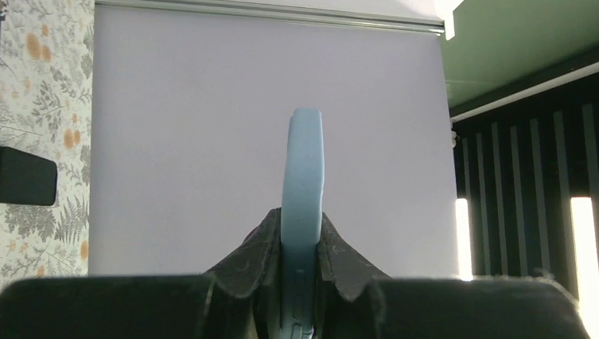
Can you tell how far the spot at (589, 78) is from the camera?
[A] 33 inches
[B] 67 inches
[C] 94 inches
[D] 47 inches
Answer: B
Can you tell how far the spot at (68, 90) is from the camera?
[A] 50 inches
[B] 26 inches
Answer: B
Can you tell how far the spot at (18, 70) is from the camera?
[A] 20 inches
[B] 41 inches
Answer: A
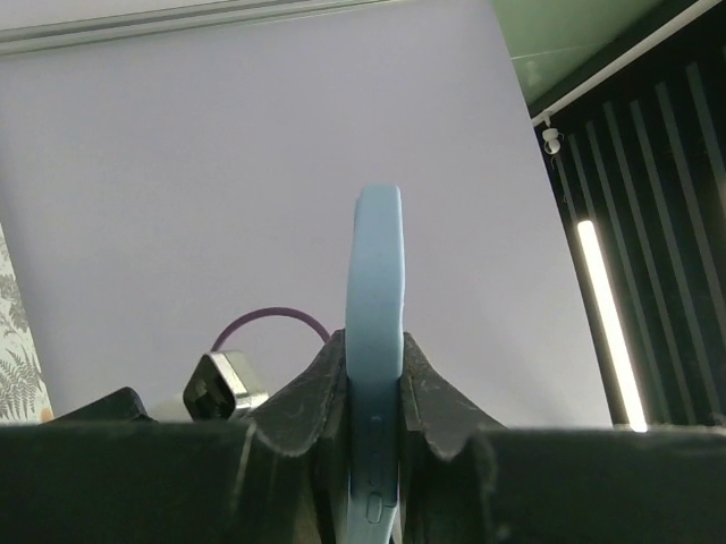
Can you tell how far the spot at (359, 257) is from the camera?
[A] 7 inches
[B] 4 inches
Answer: B
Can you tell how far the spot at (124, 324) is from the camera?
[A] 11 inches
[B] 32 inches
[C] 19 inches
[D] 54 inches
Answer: B
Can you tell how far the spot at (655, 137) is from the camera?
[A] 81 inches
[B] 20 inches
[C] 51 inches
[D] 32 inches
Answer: A
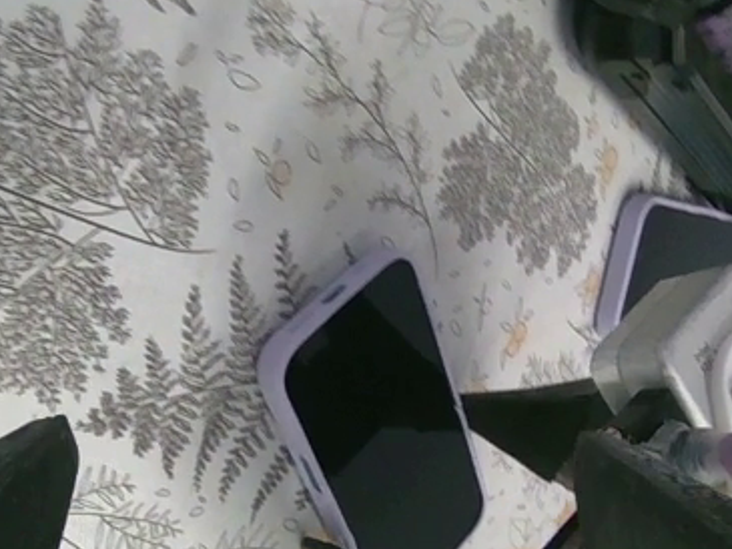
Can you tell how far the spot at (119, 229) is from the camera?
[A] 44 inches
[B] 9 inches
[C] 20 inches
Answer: B
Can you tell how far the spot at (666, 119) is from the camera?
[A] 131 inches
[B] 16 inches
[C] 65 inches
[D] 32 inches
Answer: B
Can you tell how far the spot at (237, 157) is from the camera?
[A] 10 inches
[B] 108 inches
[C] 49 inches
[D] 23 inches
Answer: A
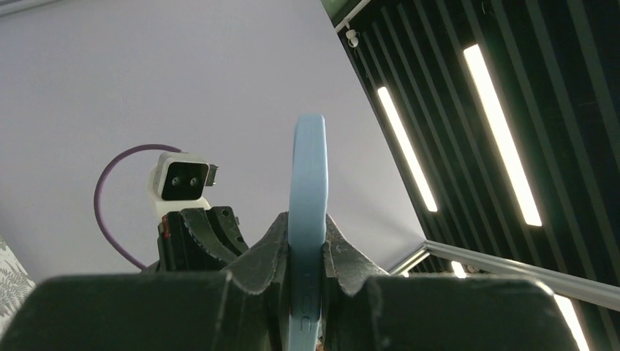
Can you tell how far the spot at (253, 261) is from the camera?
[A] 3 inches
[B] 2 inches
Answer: A
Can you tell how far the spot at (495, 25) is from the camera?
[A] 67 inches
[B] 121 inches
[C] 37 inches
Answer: A
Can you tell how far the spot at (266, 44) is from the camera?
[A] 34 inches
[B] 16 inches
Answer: A
